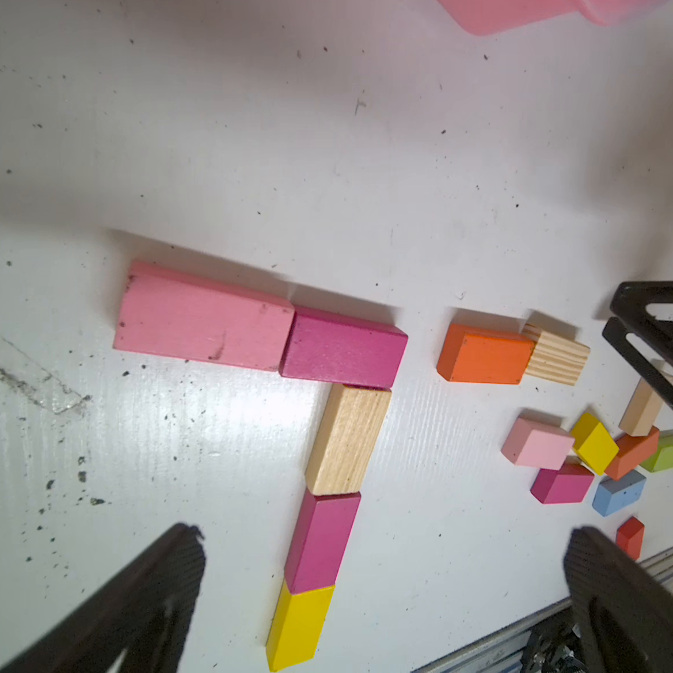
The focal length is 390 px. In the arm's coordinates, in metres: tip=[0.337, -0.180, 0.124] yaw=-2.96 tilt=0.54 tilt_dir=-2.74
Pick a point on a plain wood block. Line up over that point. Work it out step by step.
Plain wood block: pixel (356, 407)
Spot straight below the gripper: (280, 380)
Error right in the image ≈ 0.036 m
Error up in the image ≈ -0.025 m
Image right, in the arm's axes = (cos(yaw), sin(yaw)) = (cos(-2.96), sin(-2.96)) = (-0.984, -0.181)
Image up, in the arm's axes = (-sin(yaw), cos(yaw)) = (0.181, -0.984)
Move = error right * image right + error up * image up = 0.036 * (-0.984, -0.181) + (-0.025) * (0.181, -0.984) = (-0.040, 0.018) m
Goal = tip + move = (0.337, -0.180) + (-0.040, 0.018) = (0.297, -0.162) m
Length of the move = sqrt((-0.040)^2 + 0.018^2) = 0.044 m
Lined up before moving (within 0.02 m)? 0.044 >= 0.02, so no
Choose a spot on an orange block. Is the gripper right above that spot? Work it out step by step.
Orange block: pixel (482, 354)
Spot straight below the gripper: (280, 380)
Error right in the image ≈ 0.117 m
Error up in the image ≈ -0.013 m, ignoring height (the point only appears above the landing spot because of the viewpoint)
Image right, in the arm's axes = (cos(yaw), sin(yaw)) = (cos(-2.96), sin(-2.96)) = (-0.984, -0.181)
Image up, in the arm's axes = (-sin(yaw), cos(yaw)) = (0.181, -0.984)
Move = error right * image right + error up * image up = 0.117 * (-0.984, -0.181) + (-0.013) * (0.181, -0.984) = (-0.117, -0.008) m
Goal = tip + move = (0.337, -0.180) + (-0.117, -0.008) = (0.220, -0.188) m
Length of the move = sqrt((-0.117)^2 + (-0.008)^2) = 0.117 m
Lined up (within 0.02 m)? 0.117 >= 0.02, so no
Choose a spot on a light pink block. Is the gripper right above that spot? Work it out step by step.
Light pink block: pixel (536, 446)
Spot straight below the gripper: (280, 380)
Error right in the image ≈ 0.179 m
Error up in the image ≈ -0.098 m
Image right, in the arm's axes = (cos(yaw), sin(yaw)) = (cos(-2.96), sin(-2.96)) = (-0.984, -0.181)
Image up, in the arm's axes = (-sin(yaw), cos(yaw)) = (0.181, -0.984)
Move = error right * image right + error up * image up = 0.179 * (-0.984, -0.181) + (-0.098) * (0.181, -0.984) = (-0.194, 0.064) m
Goal = tip + move = (0.337, -0.180) + (-0.194, 0.064) = (0.143, -0.116) m
Length of the move = sqrt((-0.194)^2 + 0.064^2) = 0.204 m
Lined up (within 0.02 m)? 0.204 >= 0.02, so no
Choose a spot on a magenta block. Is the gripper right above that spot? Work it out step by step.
Magenta block: pixel (325, 520)
Spot straight below the gripper: (280, 380)
Error right in the image ≈ 0.016 m
Error up in the image ≈ -0.087 m
Image right, in the arm's axes = (cos(yaw), sin(yaw)) = (cos(-2.96), sin(-2.96)) = (-0.984, -0.181)
Image up, in the arm's axes = (-sin(yaw), cos(yaw)) = (0.181, -0.984)
Move = error right * image right + error up * image up = 0.016 * (-0.984, -0.181) + (-0.087) * (0.181, -0.984) = (-0.031, 0.083) m
Goal = tip + move = (0.337, -0.180) + (-0.031, 0.083) = (0.306, -0.097) m
Length of the move = sqrt((-0.031)^2 + 0.083^2) = 0.089 m
Lined up (within 0.02 m)? 0.089 >= 0.02, so no
